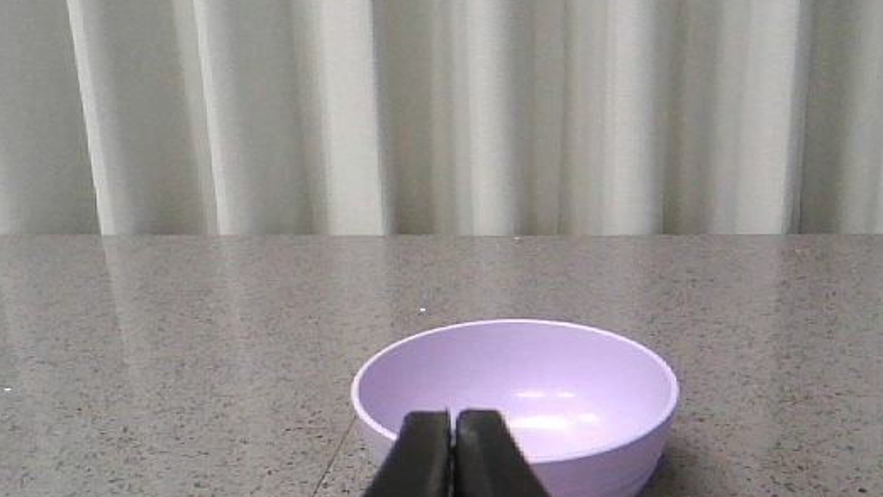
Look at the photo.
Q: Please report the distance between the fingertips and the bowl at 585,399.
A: 27.9 cm
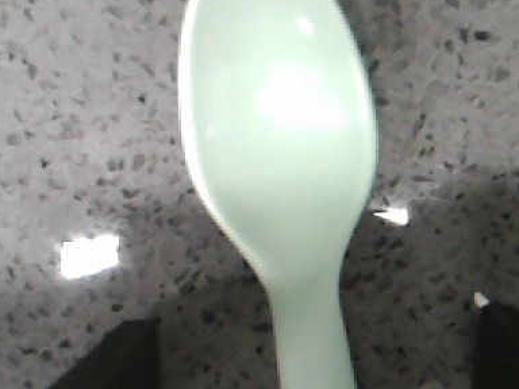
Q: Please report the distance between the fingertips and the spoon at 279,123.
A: 4.2 cm
